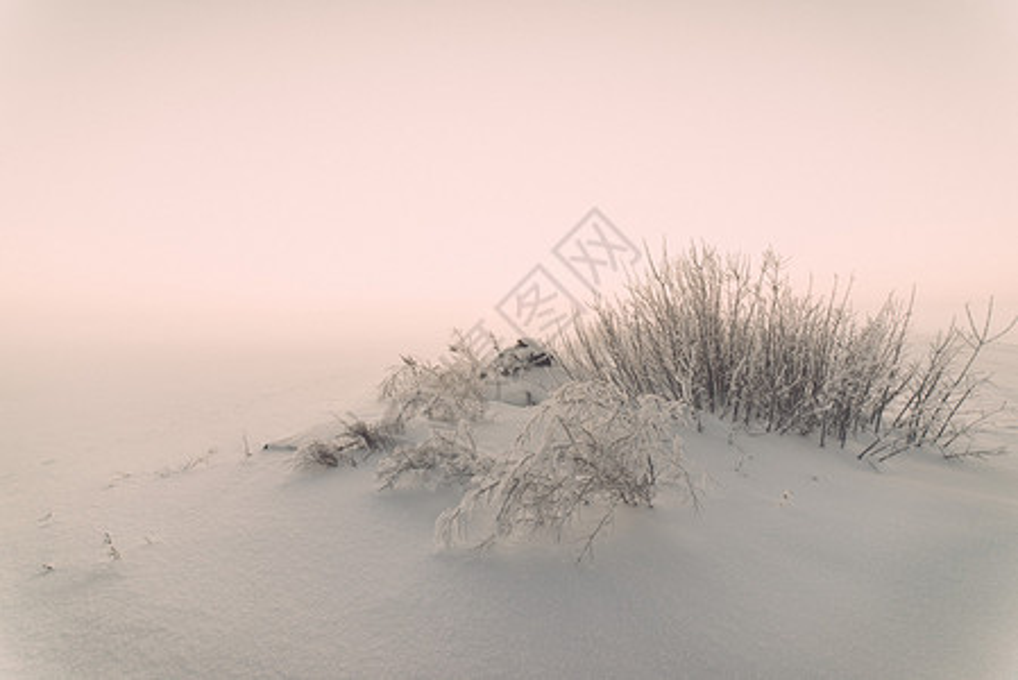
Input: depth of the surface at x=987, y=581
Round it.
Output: 193 centimeters
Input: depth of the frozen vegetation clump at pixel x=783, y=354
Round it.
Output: 329 centimeters
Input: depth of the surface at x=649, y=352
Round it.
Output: 363 centimeters
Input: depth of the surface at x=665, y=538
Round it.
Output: 203 centimeters
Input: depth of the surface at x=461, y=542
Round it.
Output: 202 centimeters
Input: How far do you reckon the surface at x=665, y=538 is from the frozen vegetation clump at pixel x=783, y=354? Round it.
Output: 169 centimeters
